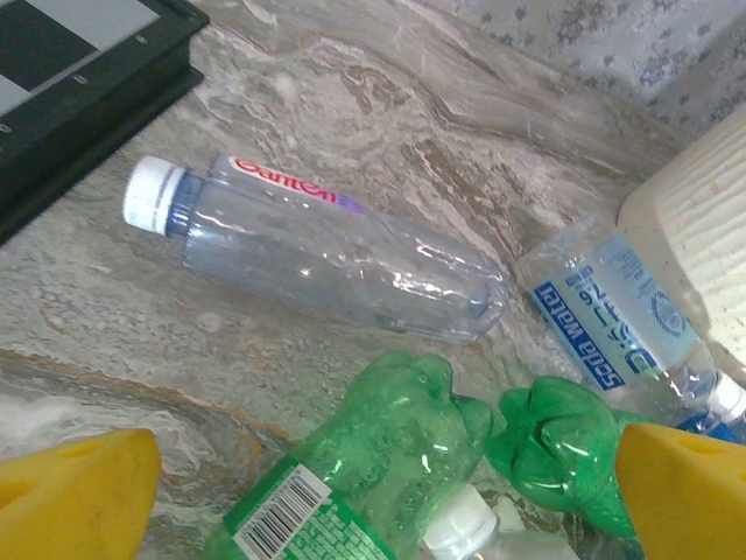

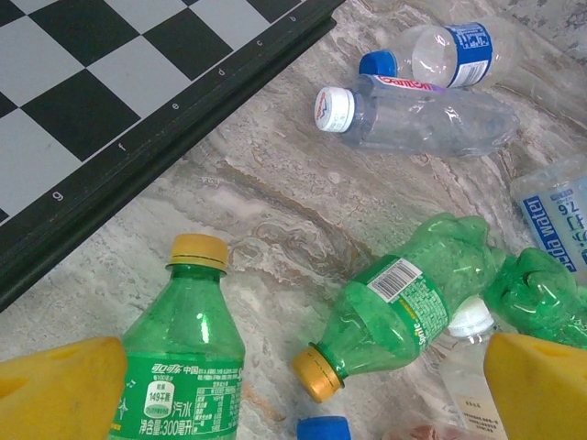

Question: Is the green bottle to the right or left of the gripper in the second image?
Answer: left

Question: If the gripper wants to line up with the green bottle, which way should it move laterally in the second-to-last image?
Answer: right

